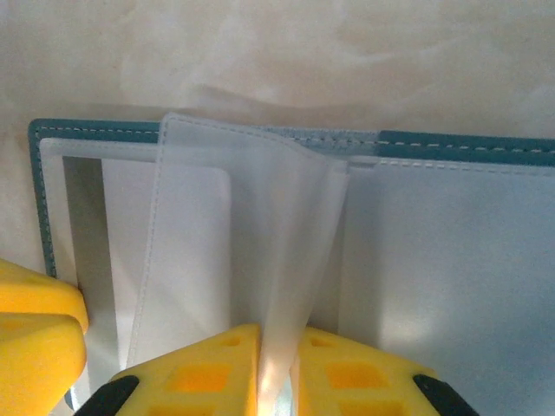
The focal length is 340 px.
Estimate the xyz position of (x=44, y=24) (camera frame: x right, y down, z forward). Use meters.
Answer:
(-0.070, -0.056, 0.102)

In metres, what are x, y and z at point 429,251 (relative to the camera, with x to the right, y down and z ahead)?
(0.034, 0.009, 0.076)

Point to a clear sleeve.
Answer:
[252,217]

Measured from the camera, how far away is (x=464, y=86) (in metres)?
0.07

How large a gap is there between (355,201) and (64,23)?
9.9 centimetres

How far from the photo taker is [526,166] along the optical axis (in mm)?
68

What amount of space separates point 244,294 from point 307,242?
0.080 feet

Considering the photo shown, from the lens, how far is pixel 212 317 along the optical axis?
0.10 metres

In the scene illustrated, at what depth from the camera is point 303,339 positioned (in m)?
0.08

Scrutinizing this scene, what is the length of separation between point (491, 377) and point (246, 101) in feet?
0.28

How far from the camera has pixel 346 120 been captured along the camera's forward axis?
78mm

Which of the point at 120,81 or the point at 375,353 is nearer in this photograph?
the point at 375,353

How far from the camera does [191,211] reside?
0.304 feet

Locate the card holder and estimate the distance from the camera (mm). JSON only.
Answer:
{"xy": [468, 147], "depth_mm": 71}

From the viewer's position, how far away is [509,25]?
65mm

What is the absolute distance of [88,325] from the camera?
116 millimetres
